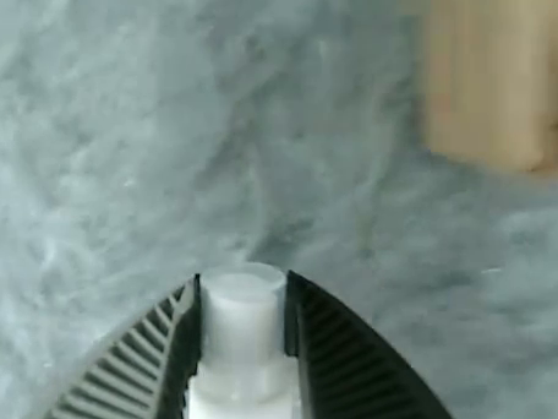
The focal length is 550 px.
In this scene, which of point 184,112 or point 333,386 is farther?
point 184,112

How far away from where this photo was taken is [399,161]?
0.467 feet

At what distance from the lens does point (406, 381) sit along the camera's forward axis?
95mm

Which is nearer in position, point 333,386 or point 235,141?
point 333,386

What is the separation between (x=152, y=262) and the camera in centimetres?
14.8

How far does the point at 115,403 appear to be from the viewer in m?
0.092

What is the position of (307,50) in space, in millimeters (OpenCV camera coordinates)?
(7, -39, 137)

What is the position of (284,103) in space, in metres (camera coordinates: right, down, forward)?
(0.001, -0.026, 0.140)

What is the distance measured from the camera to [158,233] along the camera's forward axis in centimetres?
14.7

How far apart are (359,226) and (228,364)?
0.164 ft

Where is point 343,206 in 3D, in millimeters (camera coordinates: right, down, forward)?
(17, -1, 145)

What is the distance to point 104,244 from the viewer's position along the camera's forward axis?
0.484 ft

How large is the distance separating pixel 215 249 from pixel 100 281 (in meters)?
0.033

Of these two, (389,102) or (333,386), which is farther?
(389,102)

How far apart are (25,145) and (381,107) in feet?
0.299

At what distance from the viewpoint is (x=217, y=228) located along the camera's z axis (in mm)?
147

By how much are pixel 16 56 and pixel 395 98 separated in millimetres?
94

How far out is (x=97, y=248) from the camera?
14.8 centimetres

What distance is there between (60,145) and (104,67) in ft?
0.075

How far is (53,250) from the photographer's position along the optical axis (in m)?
0.148

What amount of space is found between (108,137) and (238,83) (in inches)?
1.41
